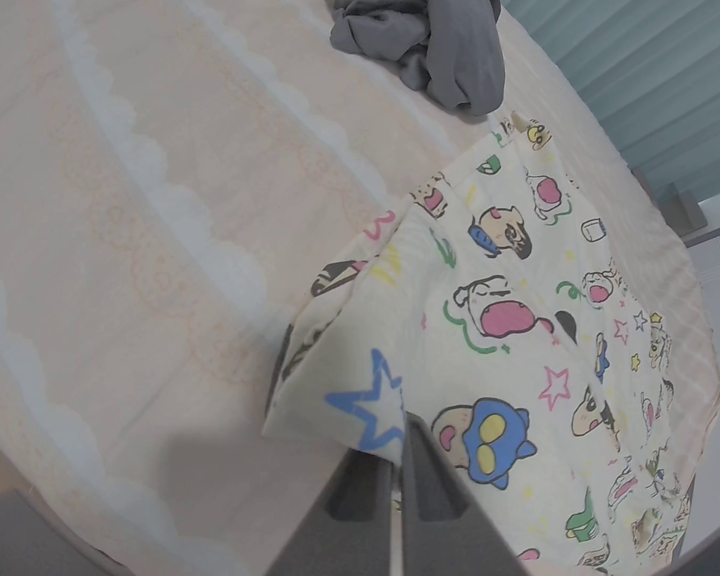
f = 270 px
Prompt: Does the point at column 275, row 176 or the point at column 577, row 56 sit farther from the camera? Reply in plain English.
Response: The point at column 577, row 56 is the more distant one.

Prompt: Who is nearer to the camera, the point at column 525, row 285 or the point at column 263, row 368? Reply in plain English.
Response: The point at column 263, row 368 sits closer.

Prompt: Report the depth value at the point at column 376, row 93. I need it in centimetres. Reply in plain English.
Response: Somewhere near 15.2 cm.

